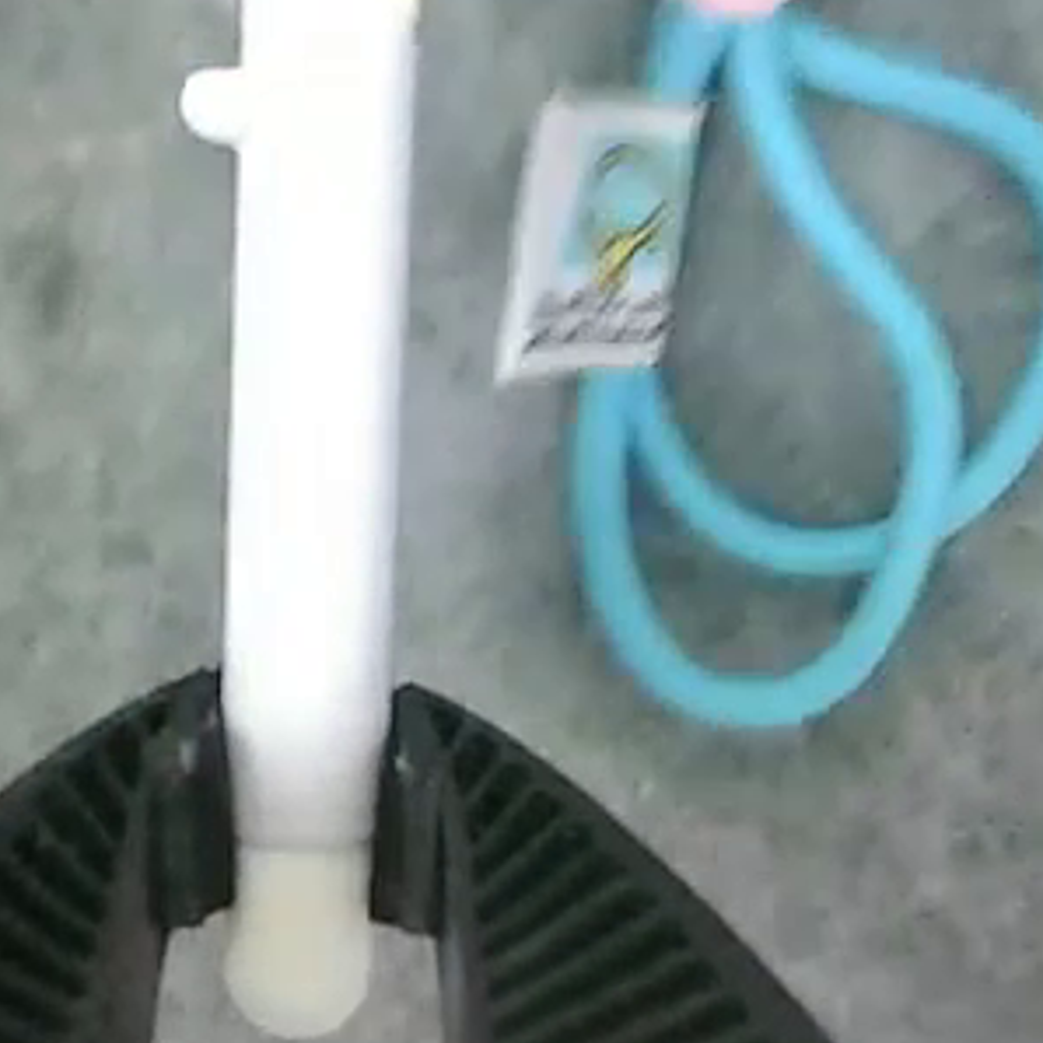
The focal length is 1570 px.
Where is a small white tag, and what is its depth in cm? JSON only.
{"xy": [610, 155], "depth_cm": 17.4}
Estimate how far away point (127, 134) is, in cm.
17.8
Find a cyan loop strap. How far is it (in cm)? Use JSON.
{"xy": [782, 57], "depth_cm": 18.2}
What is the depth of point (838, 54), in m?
0.184
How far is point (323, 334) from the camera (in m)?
0.121
